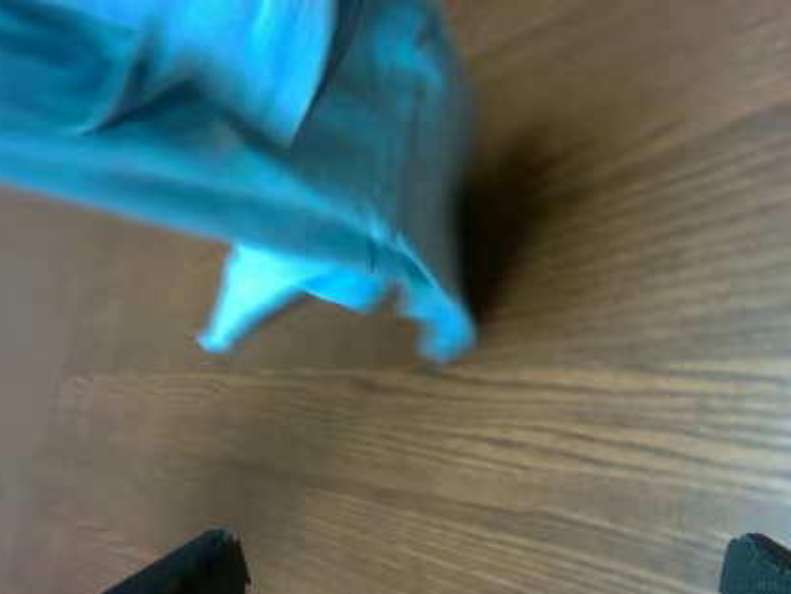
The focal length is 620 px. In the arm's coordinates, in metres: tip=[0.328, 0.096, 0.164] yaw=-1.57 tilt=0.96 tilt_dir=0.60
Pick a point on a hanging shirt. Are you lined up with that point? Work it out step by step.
Hanging shirt: pixel (241, 131)
Going straight down, the gripper lands at: (782, 549)
Error right in the image ≈ -0.119 m
Error up in the image ≈ 0.140 m
Image right, in the arm's axes = (cos(yaw), sin(yaw)) = (cos(-1.57), sin(-1.57)) = (0.001, -1.000)
Image up, in the arm's axes = (-sin(yaw), cos(yaw)) = (1.000, 0.001)
Move = error right * image right + error up * image up = -0.119 * (0.001, -1.000) + 0.140 * (1.000, 0.001) = (0.140, 0.119) m
Goal = tip + move = (0.328, 0.096) + (0.140, 0.119) = (0.468, 0.215) m
Length of the move = sqrt(0.140^2 + 0.119^2) = 0.184 m
Lined up (within 0.02 m)? 0.184 >= 0.02, so no
